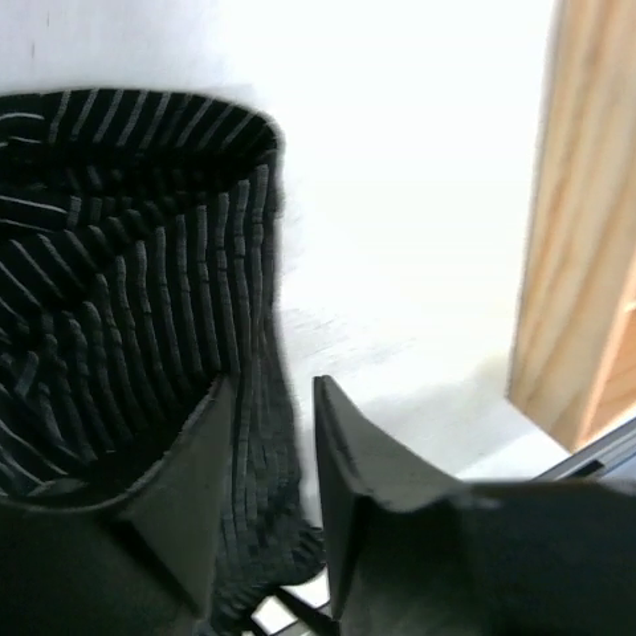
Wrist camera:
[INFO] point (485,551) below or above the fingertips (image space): below
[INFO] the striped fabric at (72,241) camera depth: 13 cm
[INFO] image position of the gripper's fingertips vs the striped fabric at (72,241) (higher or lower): lower
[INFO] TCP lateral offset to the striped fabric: 5 cm left
